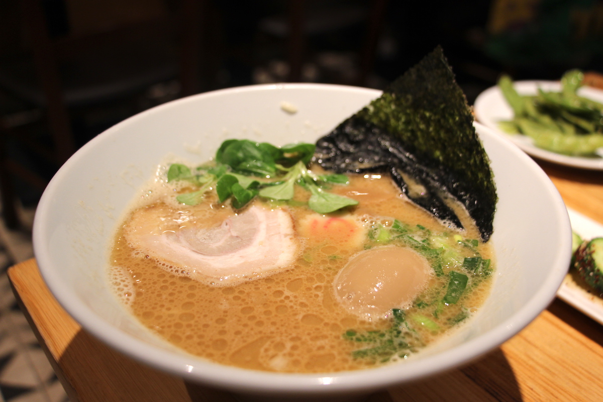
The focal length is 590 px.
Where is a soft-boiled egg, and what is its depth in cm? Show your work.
Location: (380, 281)
Opposite edges: (335, 295), (428, 264)
Span in pixels = √((428 − 335)² + (295 − 264)²) = 98 px
True span ≈ 4.1 cm
Distance = focal length × true span ÷ span in pixels = 590 × 4.1 ÷ 98 = 24.7 cm
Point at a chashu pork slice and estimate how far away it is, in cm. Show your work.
Location: (217, 244)
Opposite edges: (128, 242), (297, 246)
Span in pixels = √((297 − 128)² + (246 − 242)²) = 169 px
True span ≈ 7.9 cm
Distance = focal length × true span ÷ span in pixels = 590 × 7.9 ÷ 169 = 27.6 cm
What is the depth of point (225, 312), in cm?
23.3
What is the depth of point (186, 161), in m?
0.321
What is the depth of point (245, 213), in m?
0.301
